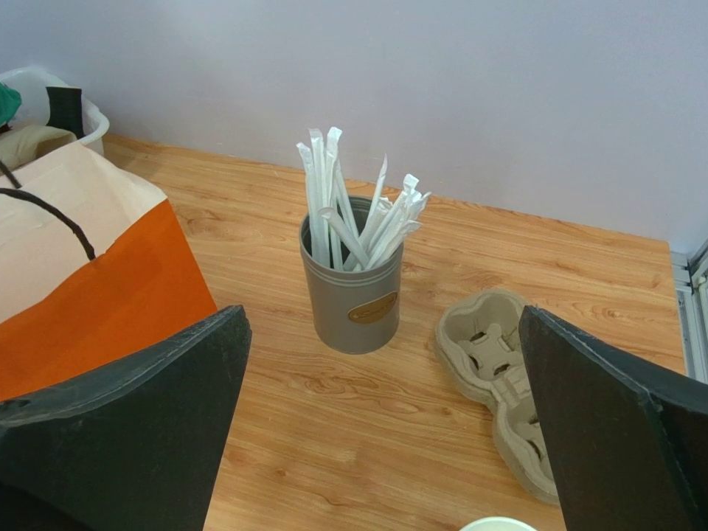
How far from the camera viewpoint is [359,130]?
68.2cm

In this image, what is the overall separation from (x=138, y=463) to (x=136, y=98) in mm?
813

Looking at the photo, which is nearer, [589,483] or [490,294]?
[589,483]

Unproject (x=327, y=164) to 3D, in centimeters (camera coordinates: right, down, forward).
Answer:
(-2.5, -9.9, 47.0)

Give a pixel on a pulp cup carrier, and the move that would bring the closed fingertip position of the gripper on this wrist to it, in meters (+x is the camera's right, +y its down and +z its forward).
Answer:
[492,365], offset (0.139, 0.091, 0.352)

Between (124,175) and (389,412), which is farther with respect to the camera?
(389,412)

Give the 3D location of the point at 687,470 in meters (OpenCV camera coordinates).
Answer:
(0.048, 0.029, 0.064)

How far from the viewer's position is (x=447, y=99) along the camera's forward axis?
601mm

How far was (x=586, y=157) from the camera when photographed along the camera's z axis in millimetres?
597

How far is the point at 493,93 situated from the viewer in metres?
0.57

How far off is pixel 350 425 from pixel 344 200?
239 millimetres

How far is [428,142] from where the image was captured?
2.162 feet

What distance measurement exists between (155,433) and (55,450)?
0.03 m

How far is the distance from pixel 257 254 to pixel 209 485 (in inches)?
22.09

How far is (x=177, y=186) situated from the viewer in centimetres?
76.5

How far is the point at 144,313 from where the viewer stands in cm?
36.4

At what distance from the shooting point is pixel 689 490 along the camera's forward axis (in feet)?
0.21

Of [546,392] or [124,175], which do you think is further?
[124,175]
